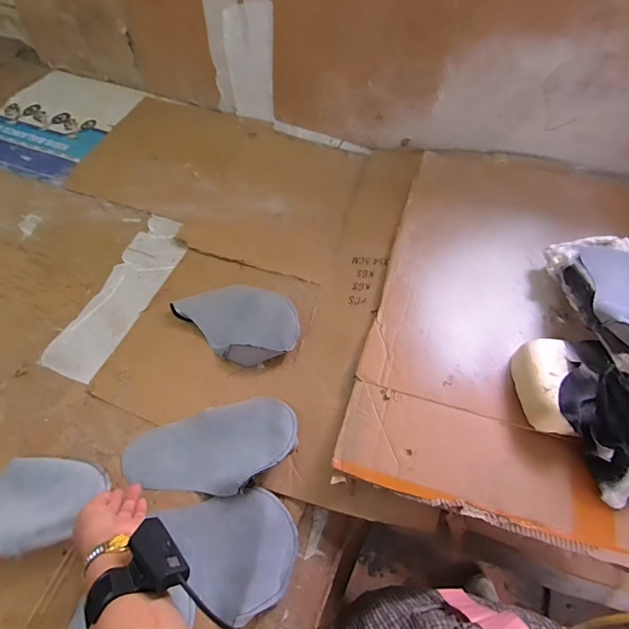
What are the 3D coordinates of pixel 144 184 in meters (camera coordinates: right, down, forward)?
(-0.417, -0.319, 1.001)

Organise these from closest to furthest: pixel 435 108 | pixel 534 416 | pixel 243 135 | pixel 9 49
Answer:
pixel 534 416 → pixel 435 108 → pixel 243 135 → pixel 9 49

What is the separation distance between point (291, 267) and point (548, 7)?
0.68 meters

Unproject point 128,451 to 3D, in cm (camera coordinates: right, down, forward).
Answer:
(-31.3, 23.0, 68.5)

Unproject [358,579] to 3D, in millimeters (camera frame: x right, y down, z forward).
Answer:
(125, 760, 1167)

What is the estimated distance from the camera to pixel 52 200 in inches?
38.35

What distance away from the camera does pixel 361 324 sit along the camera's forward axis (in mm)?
775

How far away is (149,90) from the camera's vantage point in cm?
121.6

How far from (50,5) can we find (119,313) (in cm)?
98.8

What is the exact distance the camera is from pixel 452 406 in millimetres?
651

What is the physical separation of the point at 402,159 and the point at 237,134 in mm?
454

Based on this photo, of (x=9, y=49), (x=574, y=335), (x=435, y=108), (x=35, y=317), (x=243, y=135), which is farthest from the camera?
(x=9, y=49)

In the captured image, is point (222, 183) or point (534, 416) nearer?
point (534, 416)

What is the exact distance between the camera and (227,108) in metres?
1.16

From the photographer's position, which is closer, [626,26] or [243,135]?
[626,26]

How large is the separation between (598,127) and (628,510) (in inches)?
30.56

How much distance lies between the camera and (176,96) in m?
1.19

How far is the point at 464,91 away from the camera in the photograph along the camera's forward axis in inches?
35.39

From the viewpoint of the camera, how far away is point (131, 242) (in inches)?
35.73

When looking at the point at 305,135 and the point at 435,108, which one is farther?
the point at 305,135

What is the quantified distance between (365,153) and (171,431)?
83.1 centimetres

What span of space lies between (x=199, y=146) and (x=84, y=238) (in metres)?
0.38

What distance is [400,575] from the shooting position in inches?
46.30
